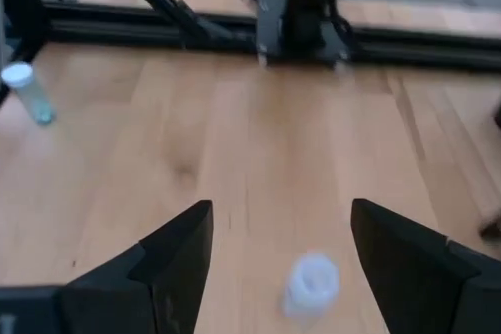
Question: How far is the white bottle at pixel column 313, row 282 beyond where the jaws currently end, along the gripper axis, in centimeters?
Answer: 7.5

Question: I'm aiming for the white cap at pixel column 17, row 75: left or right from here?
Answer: left

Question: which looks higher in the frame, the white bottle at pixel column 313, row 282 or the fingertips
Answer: the fingertips

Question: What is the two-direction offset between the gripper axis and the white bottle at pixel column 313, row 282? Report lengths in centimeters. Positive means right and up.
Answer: 2.5, -9.5

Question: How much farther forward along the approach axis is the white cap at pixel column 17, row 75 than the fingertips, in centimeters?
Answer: 22.3

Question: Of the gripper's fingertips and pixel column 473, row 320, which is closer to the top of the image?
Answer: the gripper's fingertips

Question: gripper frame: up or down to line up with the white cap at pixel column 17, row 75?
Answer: up

